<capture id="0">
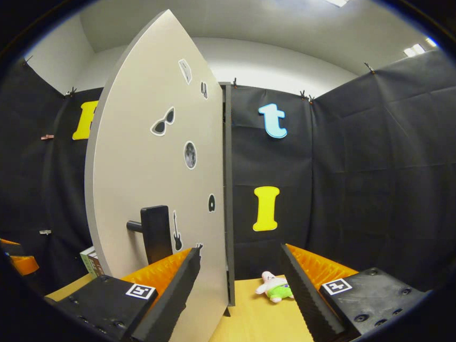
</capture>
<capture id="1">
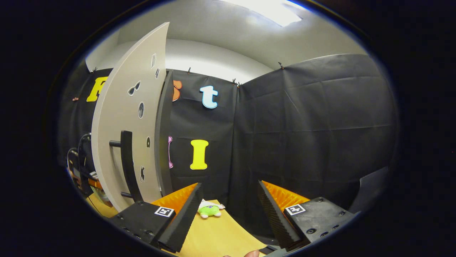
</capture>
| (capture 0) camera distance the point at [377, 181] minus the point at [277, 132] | -48 centimetres. |
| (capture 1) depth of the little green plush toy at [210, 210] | 55 centimetres. |
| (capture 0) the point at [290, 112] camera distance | 116 centimetres. |
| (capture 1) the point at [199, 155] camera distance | 105 centimetres. |
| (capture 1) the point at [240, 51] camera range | 160 centimetres. |
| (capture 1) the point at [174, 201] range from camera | 9 centimetres. |
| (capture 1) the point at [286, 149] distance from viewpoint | 71 centimetres. |
